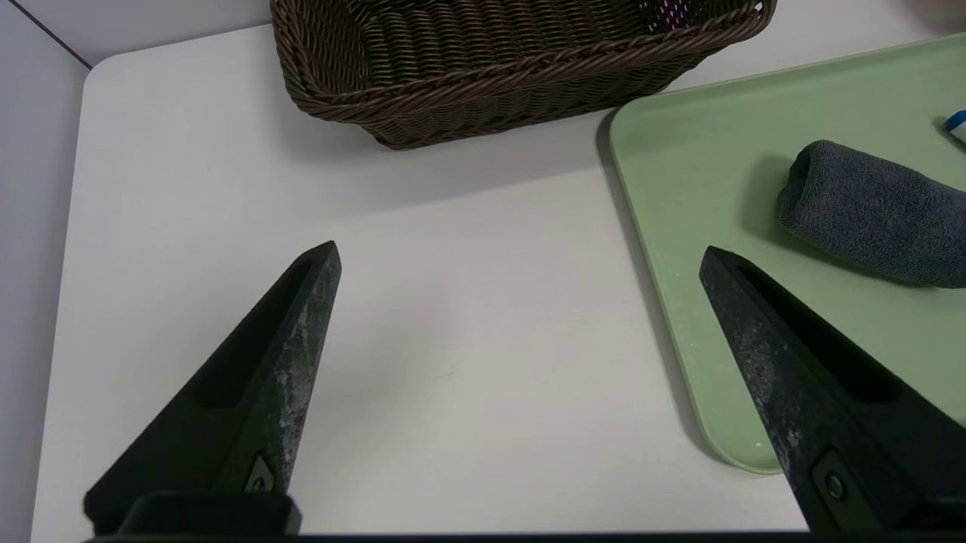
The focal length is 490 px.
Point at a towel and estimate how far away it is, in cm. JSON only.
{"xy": [875, 212], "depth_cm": 29.1}
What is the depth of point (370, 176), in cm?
37.7
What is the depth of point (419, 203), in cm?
36.5
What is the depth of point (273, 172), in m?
0.385
